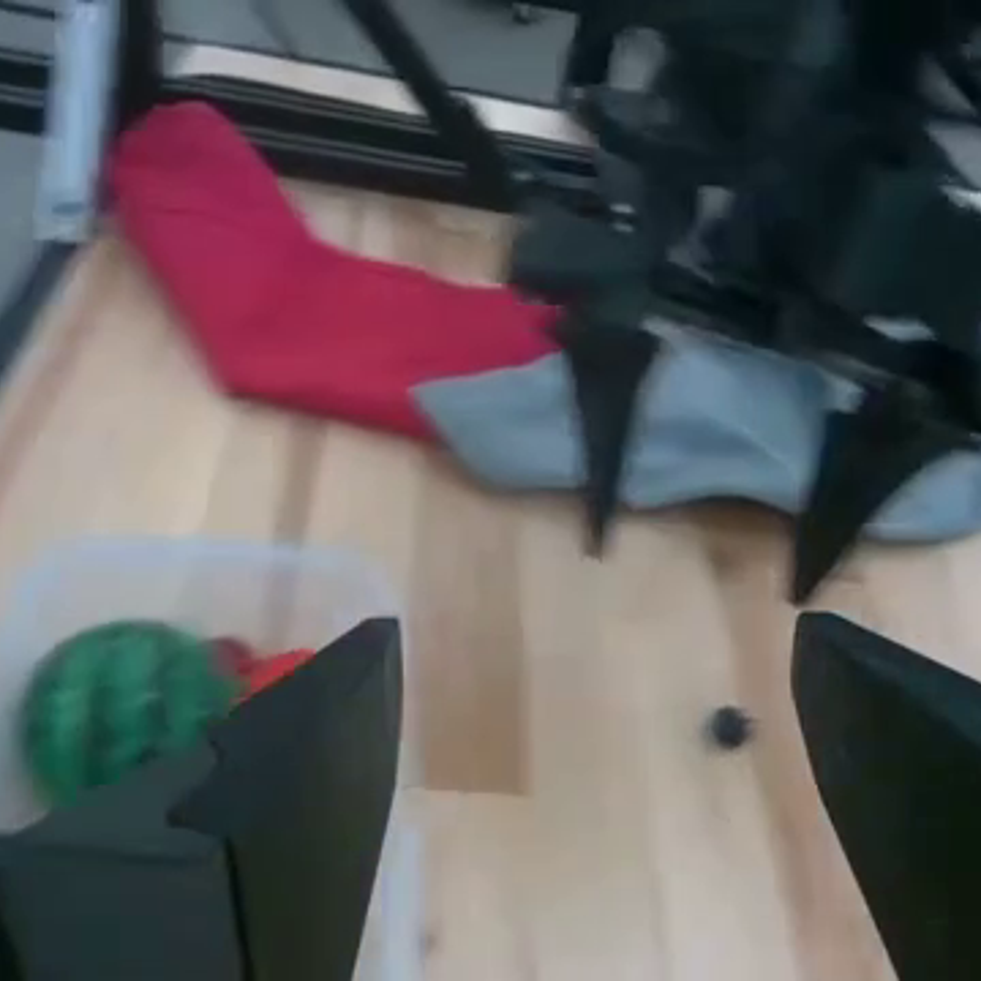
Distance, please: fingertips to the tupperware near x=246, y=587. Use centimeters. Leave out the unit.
21.1
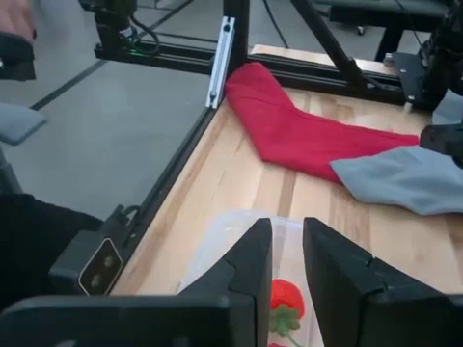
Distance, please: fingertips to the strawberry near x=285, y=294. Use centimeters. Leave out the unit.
15.7
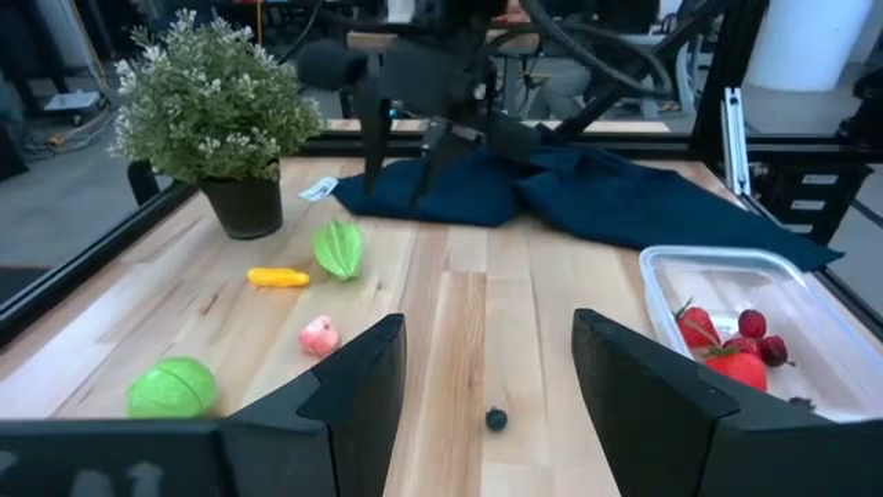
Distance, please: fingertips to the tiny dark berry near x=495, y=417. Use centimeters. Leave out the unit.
21.4
